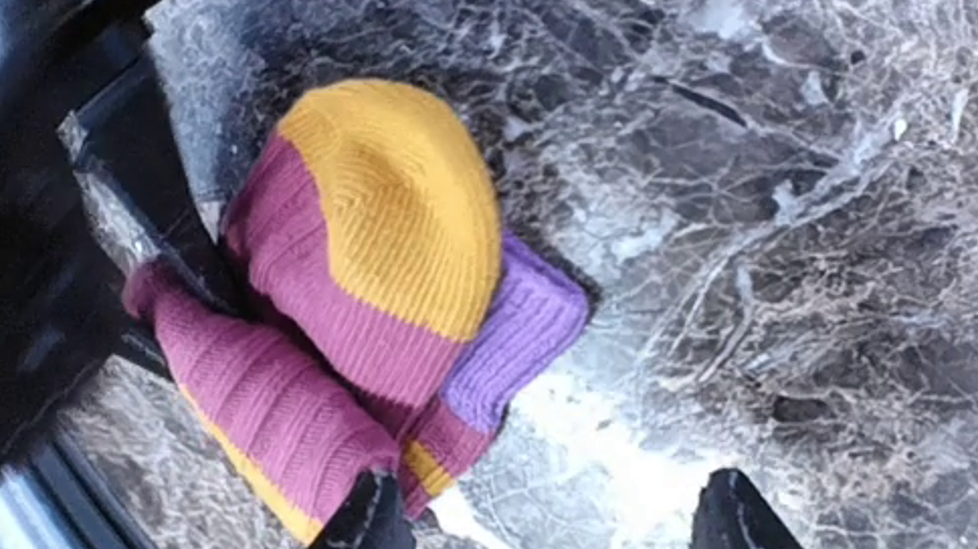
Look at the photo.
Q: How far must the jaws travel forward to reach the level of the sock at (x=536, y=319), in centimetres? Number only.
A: 6.0
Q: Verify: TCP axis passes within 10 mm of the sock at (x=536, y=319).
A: Nope
